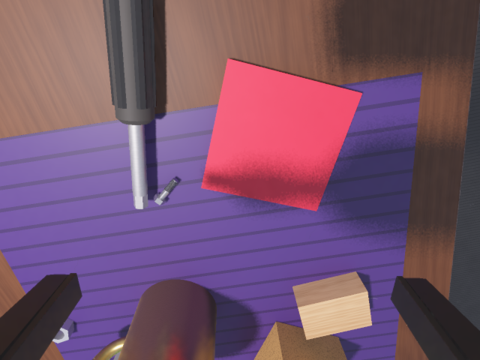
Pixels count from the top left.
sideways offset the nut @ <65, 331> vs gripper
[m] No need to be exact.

left by 0.15 m

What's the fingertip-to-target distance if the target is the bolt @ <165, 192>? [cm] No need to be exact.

about 12 cm

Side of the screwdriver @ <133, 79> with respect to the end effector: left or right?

left

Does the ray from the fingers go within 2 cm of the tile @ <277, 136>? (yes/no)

no

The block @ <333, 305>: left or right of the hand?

right

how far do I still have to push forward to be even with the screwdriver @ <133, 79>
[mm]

about 91 mm

